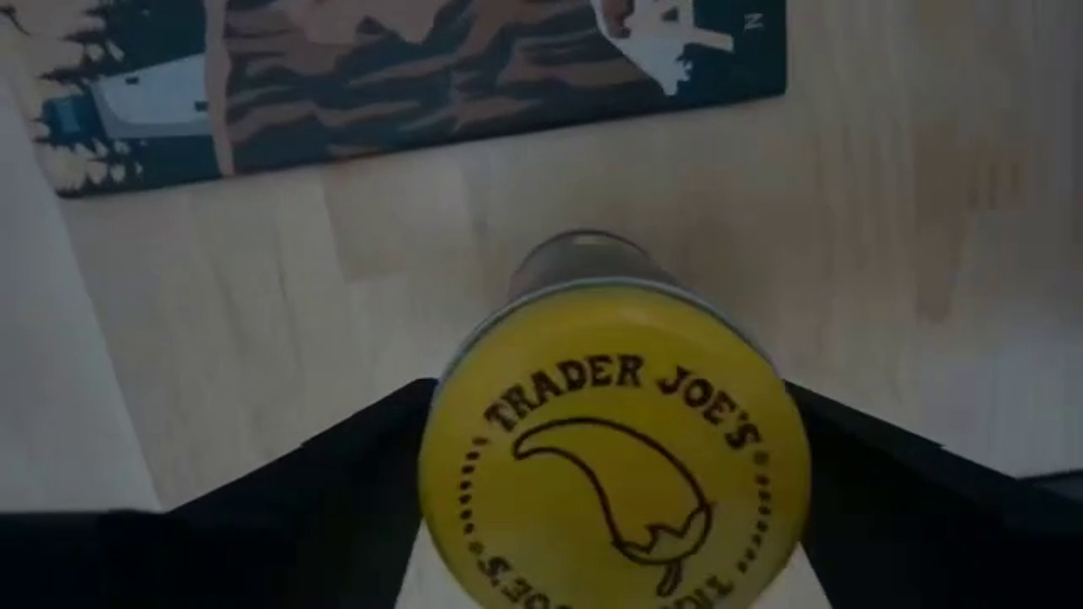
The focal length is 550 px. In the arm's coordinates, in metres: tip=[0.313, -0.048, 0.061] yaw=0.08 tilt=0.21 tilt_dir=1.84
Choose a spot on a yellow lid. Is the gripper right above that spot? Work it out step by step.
Yellow lid: at (615, 449)
Going straight down, the gripper lands at: (598, 400)
Error right in the picture ≈ 0.000 m
Error up in the picture ≈ 0.008 m, after correcting for the viewing angle (in raw pixels, the point is below the landing spot)
Picture right, in the arm's axes = (cos(yaw), sin(yaw)) = (cos(0.08), sin(0.08)) = (0.997, 0.080)
Picture up, in the arm's axes = (-sin(yaw), cos(yaw)) = (-0.080, 0.997)
Move = error right × picture right + error up × picture up = 0.000 × (0.997, 0.080) + 0.008 × (-0.080, 0.997) = (-0.001, 0.008) m
Target = tip + move = (0.313, -0.048) + (-0.001, 0.008) = (0.312, -0.040) m
Length of the move = √((-0.001)² + 0.008²) = 0.008 m
Lined up (within 0.02 m)? 0.008 < 0.02, so yes
